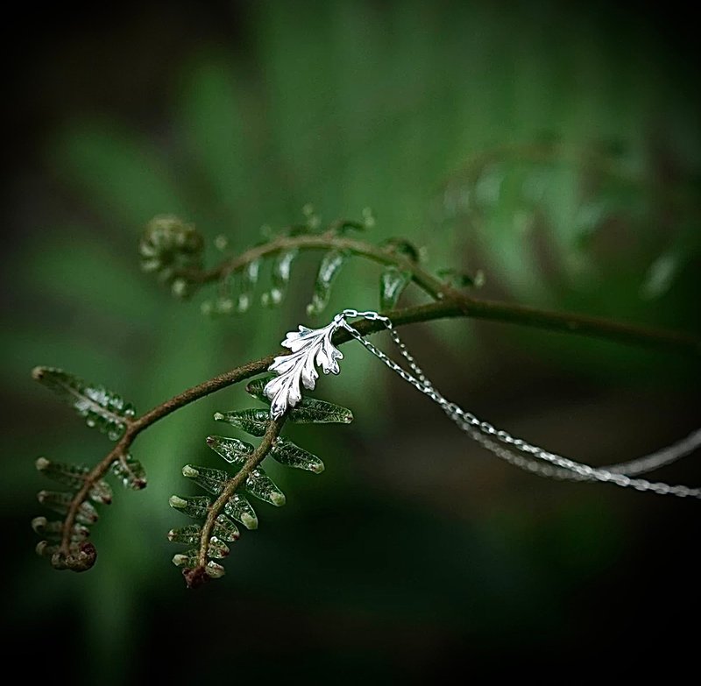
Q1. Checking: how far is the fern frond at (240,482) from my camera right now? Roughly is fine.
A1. ~22 centimetres

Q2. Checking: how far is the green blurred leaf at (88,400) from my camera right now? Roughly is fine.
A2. ~22 centimetres

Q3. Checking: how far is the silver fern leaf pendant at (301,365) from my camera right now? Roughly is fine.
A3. ~22 centimetres

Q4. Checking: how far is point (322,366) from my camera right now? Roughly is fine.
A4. ~22 centimetres

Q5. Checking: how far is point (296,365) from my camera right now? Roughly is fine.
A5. ~22 centimetres

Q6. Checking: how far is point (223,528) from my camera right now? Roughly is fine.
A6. ~22 centimetres

